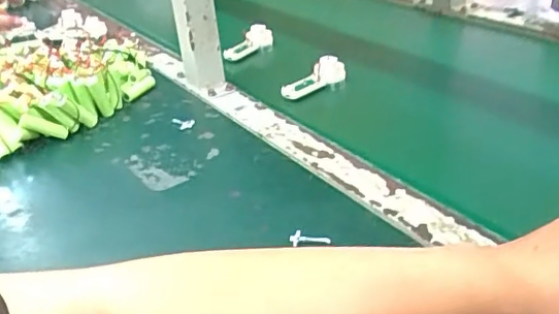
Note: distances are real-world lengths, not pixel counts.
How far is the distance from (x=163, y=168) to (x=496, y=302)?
0.338 meters

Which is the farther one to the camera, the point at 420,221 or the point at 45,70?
the point at 45,70

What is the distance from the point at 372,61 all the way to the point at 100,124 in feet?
1.217

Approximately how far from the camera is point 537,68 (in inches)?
31.14

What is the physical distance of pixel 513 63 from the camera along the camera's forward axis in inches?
32.24

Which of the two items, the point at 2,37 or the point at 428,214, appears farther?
the point at 2,37

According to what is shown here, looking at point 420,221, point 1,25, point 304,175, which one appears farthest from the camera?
point 1,25

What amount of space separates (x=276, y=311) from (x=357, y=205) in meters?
0.187

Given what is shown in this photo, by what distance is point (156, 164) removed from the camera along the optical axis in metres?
0.568

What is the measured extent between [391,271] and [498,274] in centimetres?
5.9

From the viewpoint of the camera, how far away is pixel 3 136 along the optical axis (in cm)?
60.7

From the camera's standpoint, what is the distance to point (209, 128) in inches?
24.79

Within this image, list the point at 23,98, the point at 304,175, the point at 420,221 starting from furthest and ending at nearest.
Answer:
1. the point at 23,98
2. the point at 304,175
3. the point at 420,221

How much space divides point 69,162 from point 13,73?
0.172 meters

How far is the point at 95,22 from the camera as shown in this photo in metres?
0.970

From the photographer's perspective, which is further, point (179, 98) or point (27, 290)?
point (179, 98)

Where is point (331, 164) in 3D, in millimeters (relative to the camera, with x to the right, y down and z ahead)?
(49, 7, 550)

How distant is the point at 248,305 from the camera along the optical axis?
31.8 centimetres

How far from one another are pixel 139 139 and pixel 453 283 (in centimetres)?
38.6

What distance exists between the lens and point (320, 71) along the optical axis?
2.394 feet

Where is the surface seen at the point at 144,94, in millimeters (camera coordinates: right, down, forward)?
(-168, -78, 723)

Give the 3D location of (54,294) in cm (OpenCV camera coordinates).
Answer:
(-11.9, 7.2, 30.5)

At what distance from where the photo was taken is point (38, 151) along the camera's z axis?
2.033 ft
